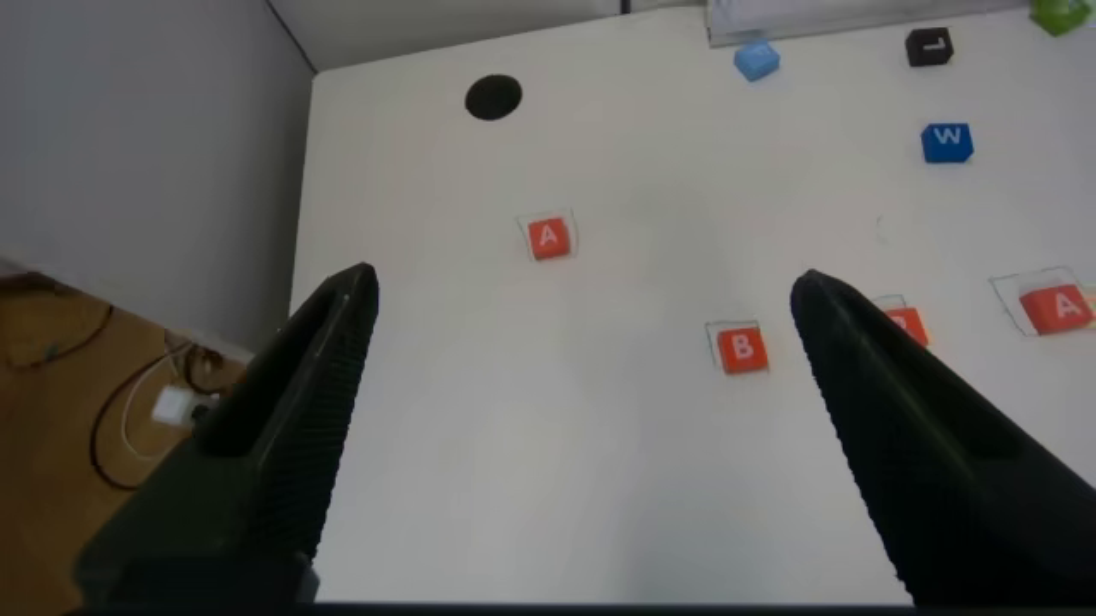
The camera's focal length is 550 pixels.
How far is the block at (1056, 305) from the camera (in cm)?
39.7
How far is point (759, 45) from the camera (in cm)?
50.8
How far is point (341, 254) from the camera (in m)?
0.512
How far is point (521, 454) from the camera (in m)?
0.420
